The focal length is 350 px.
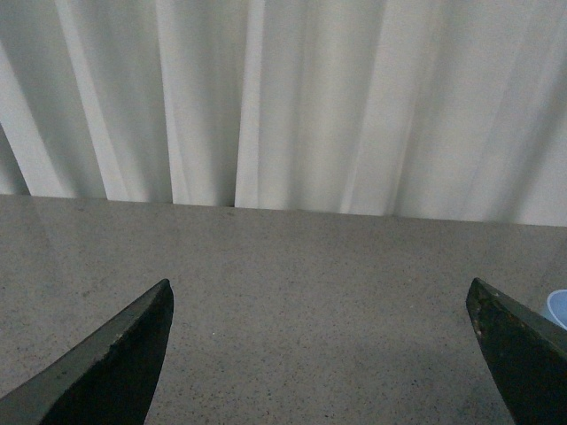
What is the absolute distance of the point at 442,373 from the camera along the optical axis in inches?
15.14

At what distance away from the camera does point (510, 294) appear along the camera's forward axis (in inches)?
19.52

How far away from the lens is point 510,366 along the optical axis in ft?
0.27

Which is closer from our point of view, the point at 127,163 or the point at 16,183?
the point at 127,163

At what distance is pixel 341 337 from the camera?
42.5cm

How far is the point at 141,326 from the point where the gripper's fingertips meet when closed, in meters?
0.05

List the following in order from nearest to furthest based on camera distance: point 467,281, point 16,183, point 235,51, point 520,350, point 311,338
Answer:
point 520,350 → point 311,338 → point 467,281 → point 235,51 → point 16,183

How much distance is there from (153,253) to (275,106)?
302 mm

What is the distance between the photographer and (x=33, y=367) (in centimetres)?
37.7

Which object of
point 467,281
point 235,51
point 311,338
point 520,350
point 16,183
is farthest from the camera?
point 16,183

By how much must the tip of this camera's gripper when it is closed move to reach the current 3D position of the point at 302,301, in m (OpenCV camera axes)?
(0.017, 0.091, 0.373)

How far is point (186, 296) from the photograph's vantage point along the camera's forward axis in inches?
18.77

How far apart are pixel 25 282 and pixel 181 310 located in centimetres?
23.2

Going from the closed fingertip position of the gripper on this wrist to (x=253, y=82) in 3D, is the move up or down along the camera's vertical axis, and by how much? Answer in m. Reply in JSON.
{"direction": "up", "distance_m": 0.225}

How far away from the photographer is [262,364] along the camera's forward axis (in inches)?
15.40

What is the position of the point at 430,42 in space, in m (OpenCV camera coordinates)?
(0.212, -0.254, 0.506)

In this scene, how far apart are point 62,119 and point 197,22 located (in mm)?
312

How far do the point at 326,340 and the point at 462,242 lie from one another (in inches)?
13.19

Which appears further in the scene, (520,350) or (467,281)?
(467,281)

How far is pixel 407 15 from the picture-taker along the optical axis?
1.572 ft

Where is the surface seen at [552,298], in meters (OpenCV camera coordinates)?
(0.268, 0.081, 0.348)

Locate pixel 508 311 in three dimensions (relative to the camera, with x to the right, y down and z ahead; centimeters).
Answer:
(5.3, 2.2, 8.2)

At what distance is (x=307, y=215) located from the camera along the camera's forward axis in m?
0.67

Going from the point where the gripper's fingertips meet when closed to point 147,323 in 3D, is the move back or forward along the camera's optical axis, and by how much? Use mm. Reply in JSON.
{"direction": "back", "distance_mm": 19}

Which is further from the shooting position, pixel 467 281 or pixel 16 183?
pixel 16 183

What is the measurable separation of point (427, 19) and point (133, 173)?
544mm

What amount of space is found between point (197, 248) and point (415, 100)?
1.374 ft
